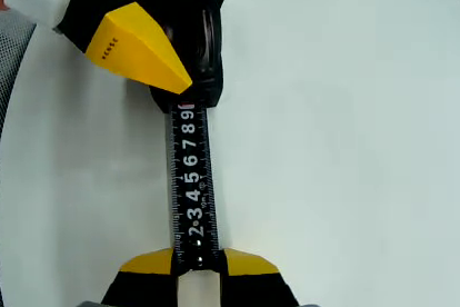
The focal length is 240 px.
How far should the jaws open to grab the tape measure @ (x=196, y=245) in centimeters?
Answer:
Around 2.2 centimetres
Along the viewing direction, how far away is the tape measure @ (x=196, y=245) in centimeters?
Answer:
Around 11.3 centimetres
